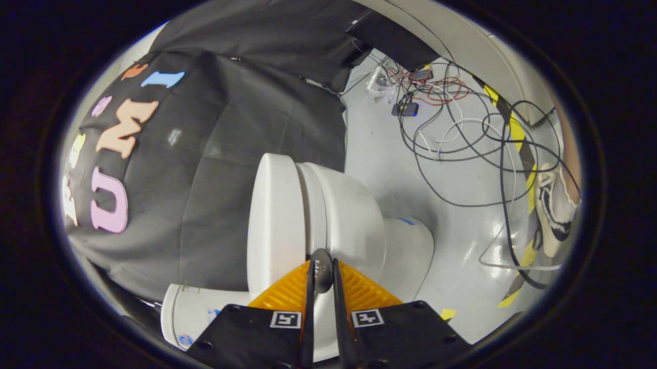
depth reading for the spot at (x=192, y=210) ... 534 millimeters
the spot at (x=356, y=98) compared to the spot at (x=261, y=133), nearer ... The spot at (x=261, y=133)
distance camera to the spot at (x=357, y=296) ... 80 millimeters
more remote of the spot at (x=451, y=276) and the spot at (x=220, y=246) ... The spot at (x=220, y=246)
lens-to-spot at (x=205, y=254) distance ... 518 millimeters
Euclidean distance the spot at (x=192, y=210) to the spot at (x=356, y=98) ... 1049 millimeters
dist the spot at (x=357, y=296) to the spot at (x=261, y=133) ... 840 millimeters
